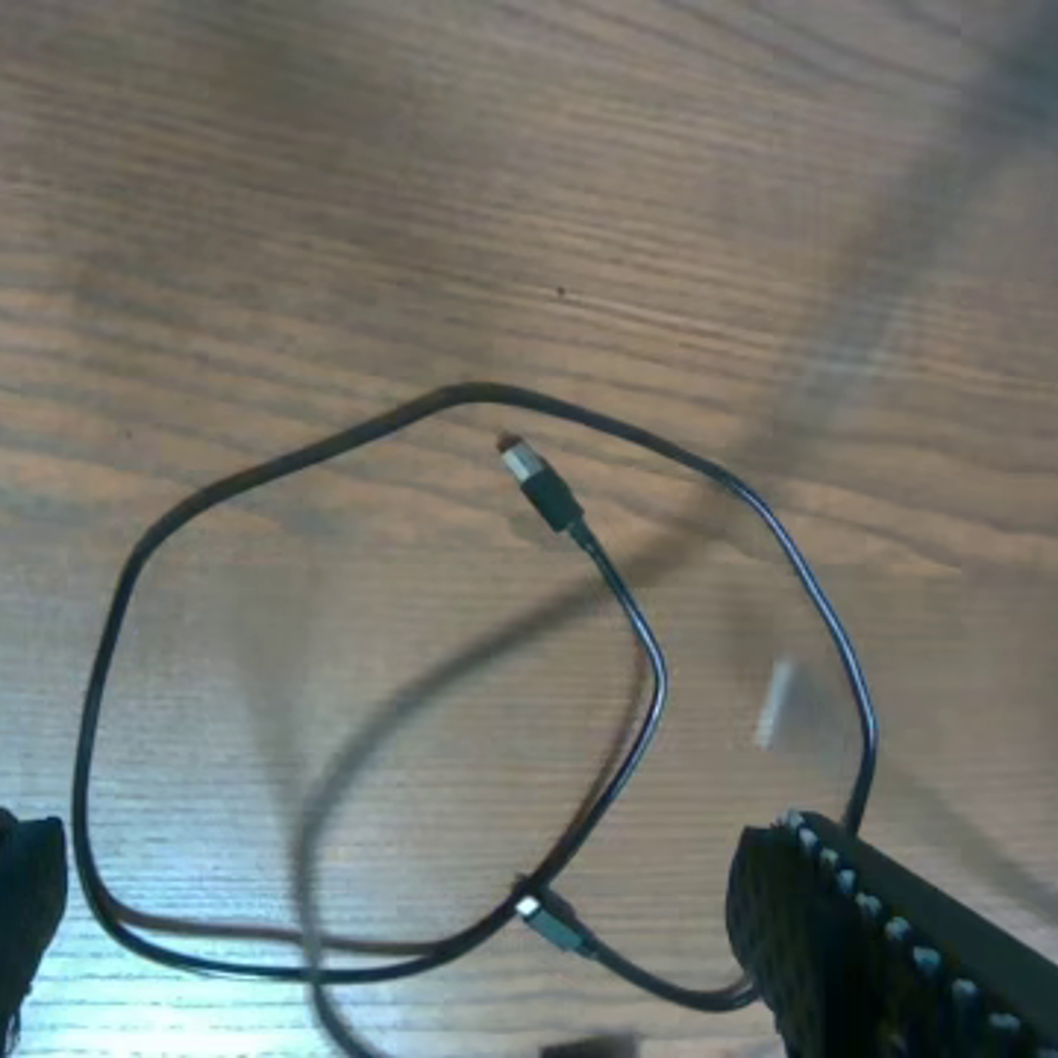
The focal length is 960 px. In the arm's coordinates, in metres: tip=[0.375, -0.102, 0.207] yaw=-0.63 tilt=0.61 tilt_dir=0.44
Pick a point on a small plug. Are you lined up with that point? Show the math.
Small plug: at (545, 486)
Going straight down, the gripper lands at: (177, 684)
Offset right in the picture ≈ 0.124 m
Offset up in the picture ≈ 0.067 m
Picture right, in the arm's axes = (cos(yaw), sin(yaw)) = (cos(-0.63), sin(-0.63)) = (0.808, -0.589)
Picture up, in the arm's axes = (-sin(yaw), cos(yaw)) = (0.589, 0.808)
Move = offset right × picture right + offset up × picture up = 0.124 × (0.808, -0.589) + 0.067 × (0.589, 0.808) = (0.140, -0.019) m
Target = tip + move = (0.375, -0.102) + (0.140, -0.019) = (0.515, -0.121) m
Distance to move = √(0.140² + (-0.019)²) = 0.141 m
Lined up (within 0.02 m)? 0.141 ≥ 0.02, so no
